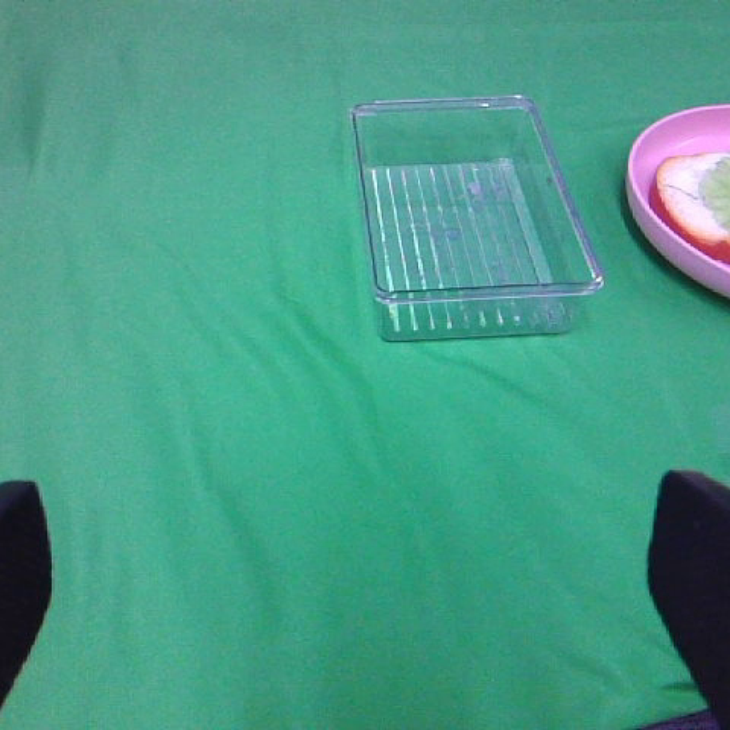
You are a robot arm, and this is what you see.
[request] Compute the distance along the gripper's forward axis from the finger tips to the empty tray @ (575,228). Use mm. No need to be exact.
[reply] 353 millimetres
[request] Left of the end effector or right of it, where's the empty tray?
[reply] right
